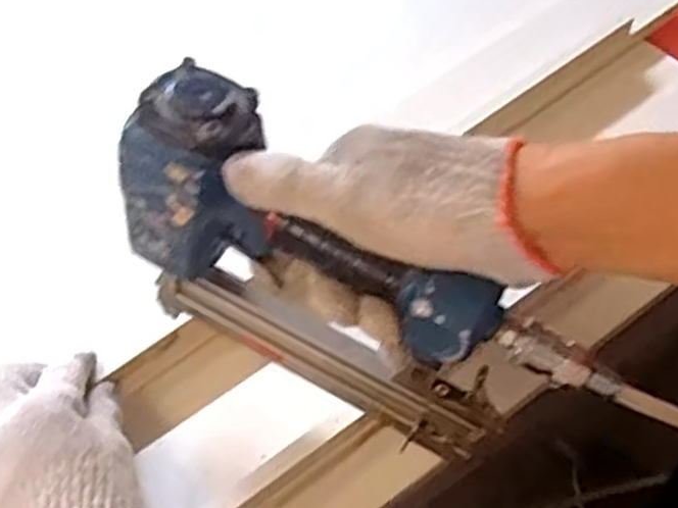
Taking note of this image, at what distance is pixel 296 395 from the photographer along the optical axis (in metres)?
0.520

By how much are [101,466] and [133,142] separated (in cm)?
17.6

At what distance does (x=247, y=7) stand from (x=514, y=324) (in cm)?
69.0

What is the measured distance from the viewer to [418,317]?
369 mm

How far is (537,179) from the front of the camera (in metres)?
0.339

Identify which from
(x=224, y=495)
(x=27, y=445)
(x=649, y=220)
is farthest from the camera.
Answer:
(x=224, y=495)

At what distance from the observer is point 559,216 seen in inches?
13.32

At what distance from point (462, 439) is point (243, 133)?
8.12 inches

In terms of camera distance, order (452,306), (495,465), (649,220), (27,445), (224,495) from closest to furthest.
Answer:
(649,220)
(452,306)
(27,445)
(224,495)
(495,465)

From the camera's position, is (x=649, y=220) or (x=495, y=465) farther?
(x=495, y=465)

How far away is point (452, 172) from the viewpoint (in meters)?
0.348

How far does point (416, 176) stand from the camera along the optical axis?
13.71 inches

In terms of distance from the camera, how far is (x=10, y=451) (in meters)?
0.420

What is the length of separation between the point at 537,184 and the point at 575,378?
0.328ft

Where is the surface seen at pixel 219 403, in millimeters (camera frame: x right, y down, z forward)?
(-80, 100, 531)

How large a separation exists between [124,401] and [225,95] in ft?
0.806

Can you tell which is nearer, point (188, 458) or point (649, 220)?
point (649, 220)

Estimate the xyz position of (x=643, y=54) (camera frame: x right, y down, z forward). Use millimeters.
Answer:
(279, -183, 736)

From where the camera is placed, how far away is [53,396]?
0.441m

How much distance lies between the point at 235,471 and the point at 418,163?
0.794ft

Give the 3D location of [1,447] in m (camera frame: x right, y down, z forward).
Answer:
(-0.181, 0.104, 0.422)

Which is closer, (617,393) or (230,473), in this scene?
(617,393)

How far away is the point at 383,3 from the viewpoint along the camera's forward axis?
36.37 inches
